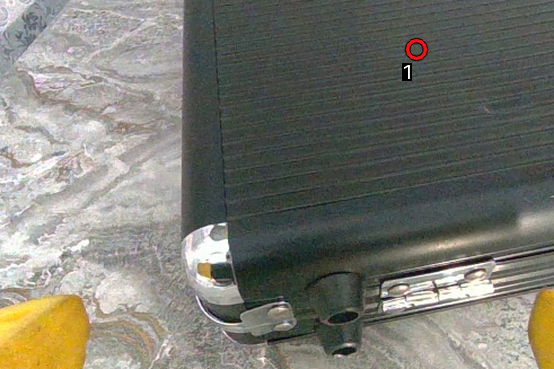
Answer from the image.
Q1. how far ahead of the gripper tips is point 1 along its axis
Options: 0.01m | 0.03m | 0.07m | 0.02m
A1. 0.07m

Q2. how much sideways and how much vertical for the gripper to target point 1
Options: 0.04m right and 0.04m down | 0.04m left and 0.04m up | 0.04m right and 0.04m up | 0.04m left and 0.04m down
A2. 0.04m right and 0.04m up

